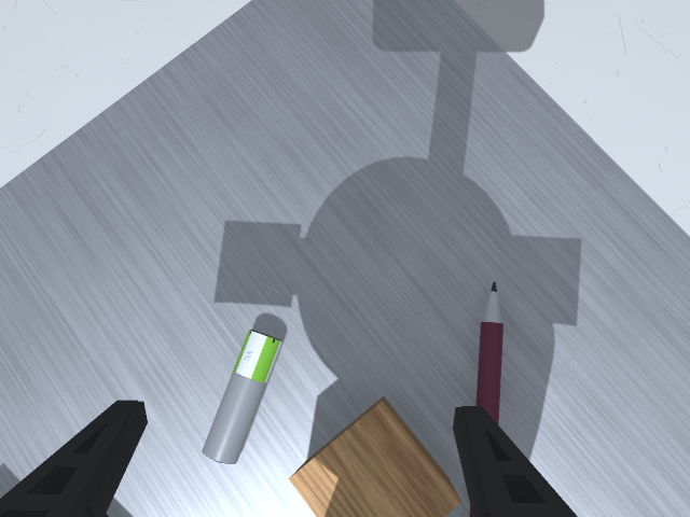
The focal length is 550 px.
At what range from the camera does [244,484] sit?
0.713 feet

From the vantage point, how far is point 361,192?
237mm

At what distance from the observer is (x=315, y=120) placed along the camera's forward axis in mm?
246

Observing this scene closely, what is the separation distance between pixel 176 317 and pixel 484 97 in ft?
0.535

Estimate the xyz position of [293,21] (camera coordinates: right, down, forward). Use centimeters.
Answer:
(-2.4, -11.0, 25.6)

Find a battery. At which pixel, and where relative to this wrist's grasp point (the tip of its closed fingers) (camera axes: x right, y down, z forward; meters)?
(242, 397), offset (-0.029, 0.016, 0.079)

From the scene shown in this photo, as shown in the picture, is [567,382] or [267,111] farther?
[267,111]

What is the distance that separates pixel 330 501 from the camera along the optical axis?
17.6cm

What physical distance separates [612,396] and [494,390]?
0.155 feet

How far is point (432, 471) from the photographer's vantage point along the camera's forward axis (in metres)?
0.176

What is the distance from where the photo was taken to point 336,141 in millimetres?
243

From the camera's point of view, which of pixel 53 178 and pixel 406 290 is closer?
pixel 406 290

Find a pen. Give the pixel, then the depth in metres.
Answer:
(490, 359), 0.211 metres

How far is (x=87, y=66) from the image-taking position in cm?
26.1

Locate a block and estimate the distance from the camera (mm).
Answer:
(375, 472), 177 mm

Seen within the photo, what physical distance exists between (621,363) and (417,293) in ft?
0.272

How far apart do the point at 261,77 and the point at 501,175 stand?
0.116m

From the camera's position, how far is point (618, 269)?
0.728 ft

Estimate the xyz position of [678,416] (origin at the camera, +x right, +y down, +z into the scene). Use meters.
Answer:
(0.127, 0.060, 0.209)
